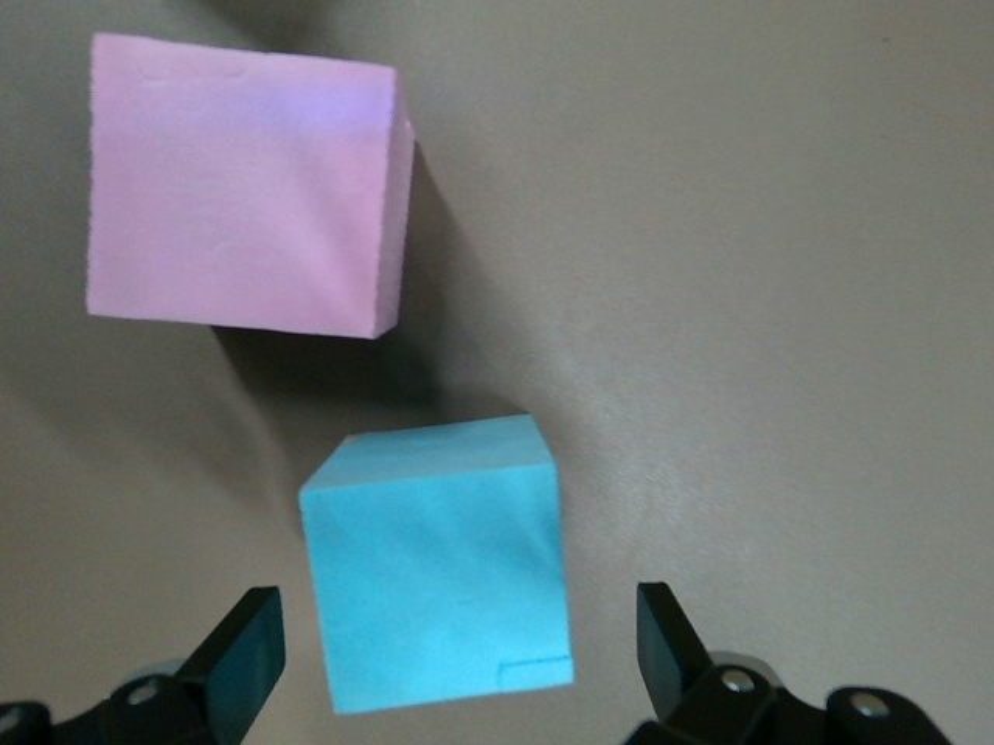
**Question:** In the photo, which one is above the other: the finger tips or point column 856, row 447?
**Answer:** In the photo, point column 856, row 447 is above the finger tips.

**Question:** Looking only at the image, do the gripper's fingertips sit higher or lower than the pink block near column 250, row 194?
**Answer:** In the image, the gripper's fingertips appear lower than the pink block near column 250, row 194.

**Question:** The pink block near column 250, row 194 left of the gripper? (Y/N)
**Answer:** Y

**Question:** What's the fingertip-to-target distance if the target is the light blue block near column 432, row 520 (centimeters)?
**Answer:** The gap from the gripper tips to the light blue block near column 432, row 520 is around 3.1 cm.

